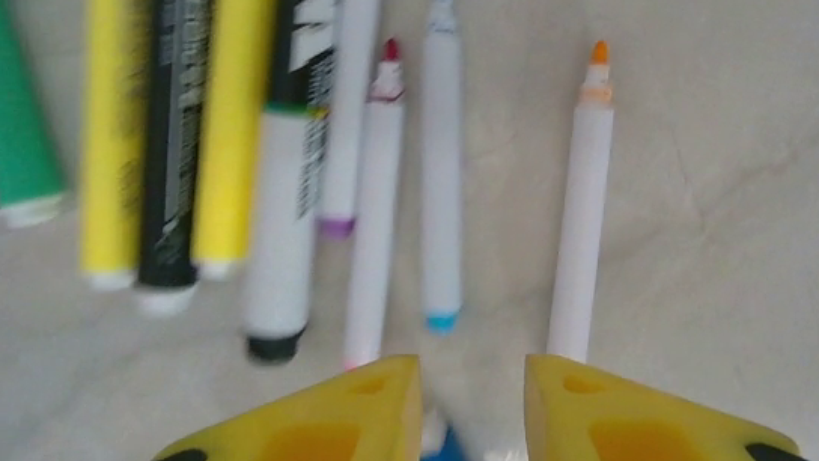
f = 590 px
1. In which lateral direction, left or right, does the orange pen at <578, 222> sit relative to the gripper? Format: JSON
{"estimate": "right"}
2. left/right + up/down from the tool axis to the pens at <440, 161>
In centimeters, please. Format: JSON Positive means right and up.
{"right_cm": -0.8, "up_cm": 0.9}
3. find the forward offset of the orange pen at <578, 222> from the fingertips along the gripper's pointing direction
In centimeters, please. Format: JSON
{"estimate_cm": 5.6}
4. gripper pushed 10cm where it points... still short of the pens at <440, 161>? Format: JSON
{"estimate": false}
